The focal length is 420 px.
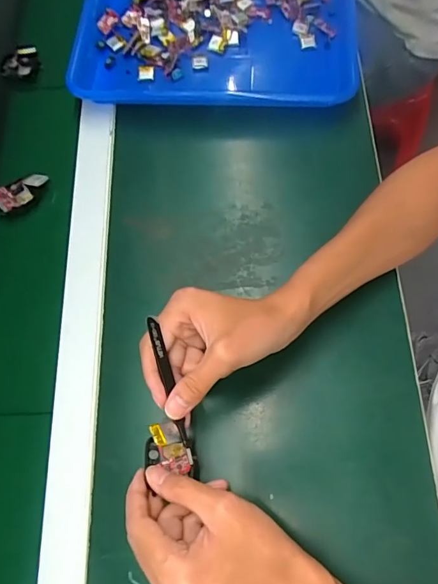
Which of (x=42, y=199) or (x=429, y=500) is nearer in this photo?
(x=429, y=500)

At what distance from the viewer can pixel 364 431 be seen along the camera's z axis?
350mm

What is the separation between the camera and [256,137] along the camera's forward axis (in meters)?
0.541

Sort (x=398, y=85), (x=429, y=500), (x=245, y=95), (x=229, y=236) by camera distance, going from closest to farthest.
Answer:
(x=429, y=500) < (x=229, y=236) < (x=245, y=95) < (x=398, y=85)

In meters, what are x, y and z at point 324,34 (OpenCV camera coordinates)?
(0.135, -0.306, 0.565)

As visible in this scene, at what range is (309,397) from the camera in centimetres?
37.7

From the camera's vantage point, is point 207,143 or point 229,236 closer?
point 229,236

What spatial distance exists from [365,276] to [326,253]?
49 mm

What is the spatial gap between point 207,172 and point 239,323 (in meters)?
0.249

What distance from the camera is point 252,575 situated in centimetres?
24.2

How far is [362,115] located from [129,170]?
0.273 m

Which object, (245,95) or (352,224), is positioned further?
(245,95)

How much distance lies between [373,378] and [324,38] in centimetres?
43.0

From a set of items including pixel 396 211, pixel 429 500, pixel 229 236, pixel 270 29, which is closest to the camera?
pixel 429 500

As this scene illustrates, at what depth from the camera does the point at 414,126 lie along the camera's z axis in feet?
3.440

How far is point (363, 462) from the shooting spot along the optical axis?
1.102ft

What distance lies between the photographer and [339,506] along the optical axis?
32.3cm

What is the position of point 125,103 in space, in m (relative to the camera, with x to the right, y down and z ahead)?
(-0.104, -0.212, 0.547)

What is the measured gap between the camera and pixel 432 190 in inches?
15.09

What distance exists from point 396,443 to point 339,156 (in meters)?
0.322

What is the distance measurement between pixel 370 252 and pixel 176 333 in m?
0.187

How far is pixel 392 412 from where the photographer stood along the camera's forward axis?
1.154ft

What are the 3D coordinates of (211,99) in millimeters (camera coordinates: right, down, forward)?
(-3, -211, 524)
